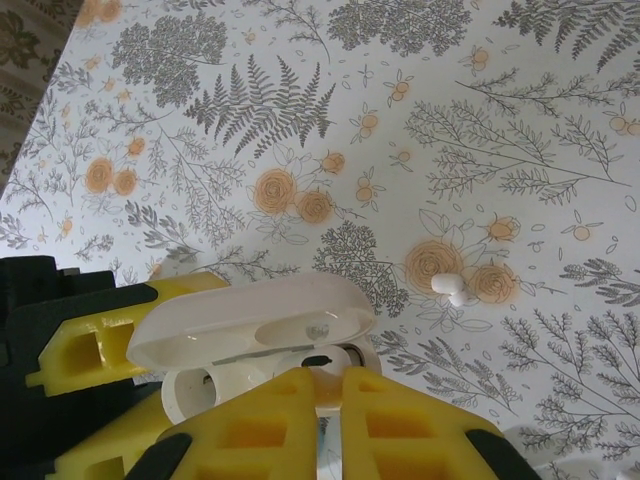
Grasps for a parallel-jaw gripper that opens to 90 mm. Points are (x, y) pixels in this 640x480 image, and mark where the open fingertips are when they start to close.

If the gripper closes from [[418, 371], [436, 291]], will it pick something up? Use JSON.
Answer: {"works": false, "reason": "finger_hits_object"}

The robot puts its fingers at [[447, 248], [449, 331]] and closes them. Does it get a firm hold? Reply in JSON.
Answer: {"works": true}

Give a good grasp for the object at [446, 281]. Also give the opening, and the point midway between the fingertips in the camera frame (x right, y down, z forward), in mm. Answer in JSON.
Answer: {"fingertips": [[432, 308], [470, 265]], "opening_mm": 40, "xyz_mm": [91, 34, 274]}

